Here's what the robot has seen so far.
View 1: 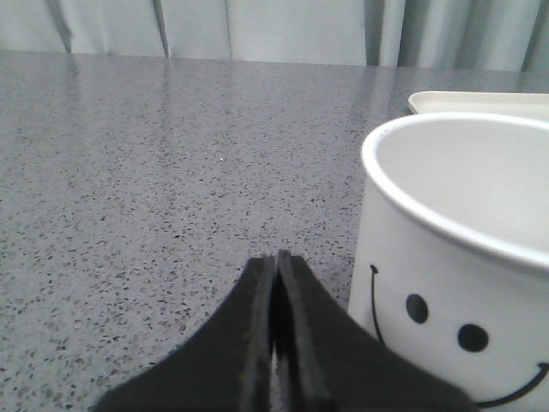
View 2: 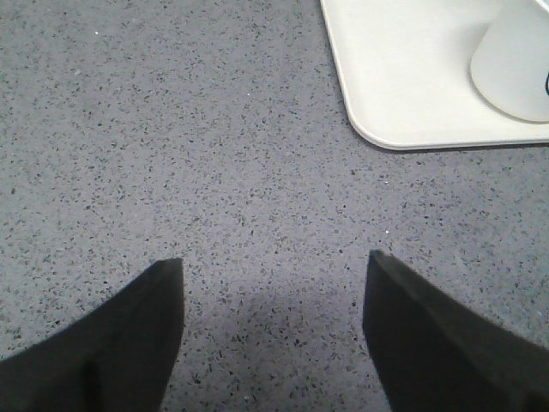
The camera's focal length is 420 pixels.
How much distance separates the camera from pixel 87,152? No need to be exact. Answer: 28 cm
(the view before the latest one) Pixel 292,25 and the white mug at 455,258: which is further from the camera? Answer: Pixel 292,25
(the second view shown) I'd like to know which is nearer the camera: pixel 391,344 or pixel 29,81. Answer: Pixel 391,344
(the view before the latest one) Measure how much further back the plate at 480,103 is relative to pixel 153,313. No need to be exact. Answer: 25 cm
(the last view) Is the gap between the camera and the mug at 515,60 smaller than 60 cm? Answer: Yes
